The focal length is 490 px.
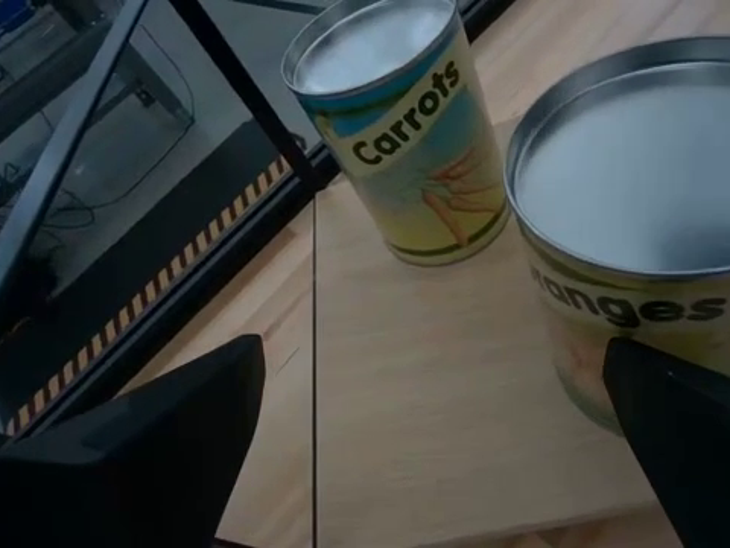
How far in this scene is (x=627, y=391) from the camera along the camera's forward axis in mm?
96

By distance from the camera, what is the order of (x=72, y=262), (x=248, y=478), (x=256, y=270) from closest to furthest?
1. (x=248, y=478)
2. (x=256, y=270)
3. (x=72, y=262)

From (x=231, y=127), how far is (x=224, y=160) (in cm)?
23.7

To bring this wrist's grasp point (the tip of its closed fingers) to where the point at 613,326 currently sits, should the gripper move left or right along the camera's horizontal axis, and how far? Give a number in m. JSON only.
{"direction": "right", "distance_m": 0.039}

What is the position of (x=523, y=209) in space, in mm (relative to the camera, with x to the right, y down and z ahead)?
(36, -15, 110)

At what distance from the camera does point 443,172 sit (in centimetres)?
19.7

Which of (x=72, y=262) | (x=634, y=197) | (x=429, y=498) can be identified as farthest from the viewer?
(x=72, y=262)

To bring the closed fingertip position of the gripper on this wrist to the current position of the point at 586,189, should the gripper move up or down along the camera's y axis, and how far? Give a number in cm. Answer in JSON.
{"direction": "up", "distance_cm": 3.9}

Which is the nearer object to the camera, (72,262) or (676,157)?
(676,157)

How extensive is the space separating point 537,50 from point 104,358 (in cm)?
39.3

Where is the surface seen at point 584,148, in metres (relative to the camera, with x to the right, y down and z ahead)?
(0.051, -0.029, 0.111)

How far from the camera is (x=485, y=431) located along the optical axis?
18.2cm

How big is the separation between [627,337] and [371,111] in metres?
0.11

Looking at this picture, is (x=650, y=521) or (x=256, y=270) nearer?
(x=650, y=521)

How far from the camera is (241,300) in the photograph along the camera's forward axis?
34.7cm

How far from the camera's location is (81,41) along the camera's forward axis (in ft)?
6.90

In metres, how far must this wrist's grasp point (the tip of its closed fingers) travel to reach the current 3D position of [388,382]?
0.11

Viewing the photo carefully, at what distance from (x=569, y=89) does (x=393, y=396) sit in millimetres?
136

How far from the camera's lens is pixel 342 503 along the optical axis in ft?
0.62

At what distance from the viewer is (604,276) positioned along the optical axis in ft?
0.31

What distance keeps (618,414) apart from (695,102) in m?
0.07

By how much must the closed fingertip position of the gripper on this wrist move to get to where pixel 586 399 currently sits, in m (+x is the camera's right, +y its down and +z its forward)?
(0.055, 0.021, 0.049)

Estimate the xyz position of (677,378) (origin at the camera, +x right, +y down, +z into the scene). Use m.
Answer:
(0.055, 0.018, 0.082)

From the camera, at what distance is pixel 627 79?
0.12 metres

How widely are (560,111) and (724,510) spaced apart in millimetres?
92

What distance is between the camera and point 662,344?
4.20 inches

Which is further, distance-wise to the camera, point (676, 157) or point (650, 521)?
point (650, 521)
